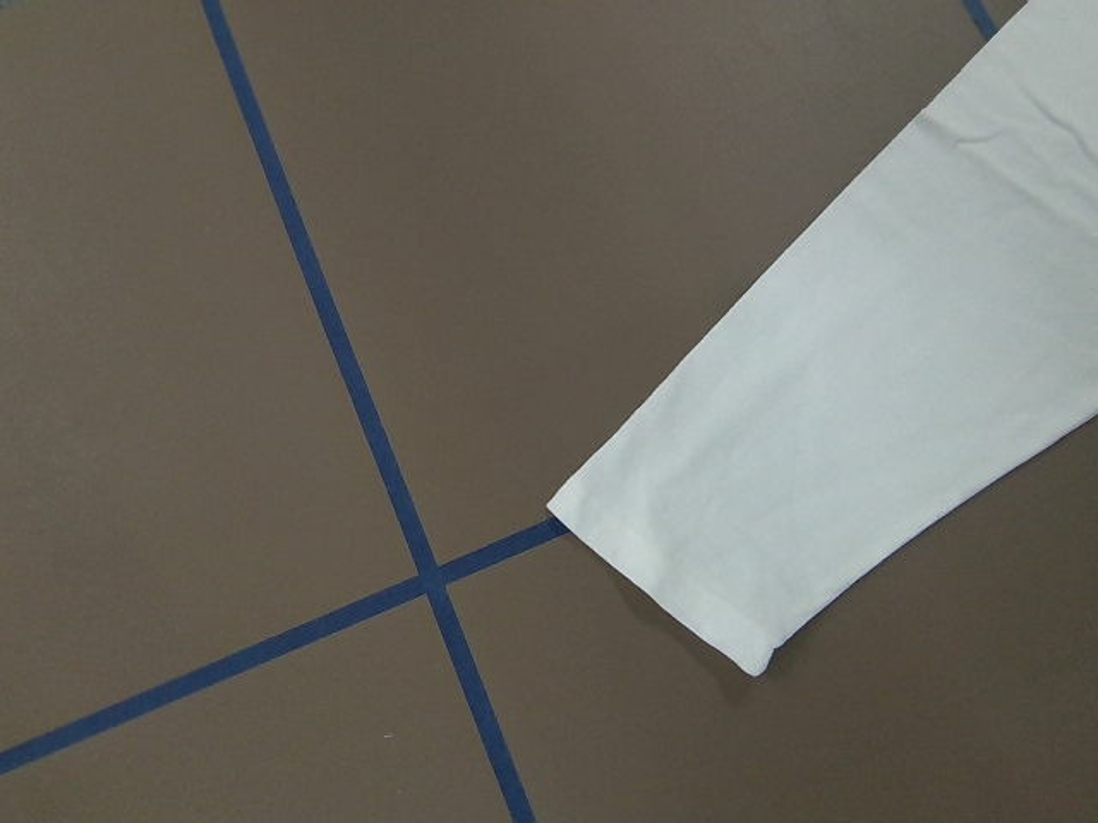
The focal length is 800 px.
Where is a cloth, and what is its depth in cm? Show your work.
Location: (913, 350)
Endpoints: (803, 236), (1030, 455)
Size in the image = √((1030 - 803)² + (455 - 236)²) = 315 px
Real size ≈ 15.9 cm
Distance = focal length · real size / size in the image = 800 · 15.9 / 315 = 40.4 cm
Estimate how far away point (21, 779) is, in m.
0.376
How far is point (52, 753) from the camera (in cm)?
37.9
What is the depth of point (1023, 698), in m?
0.377
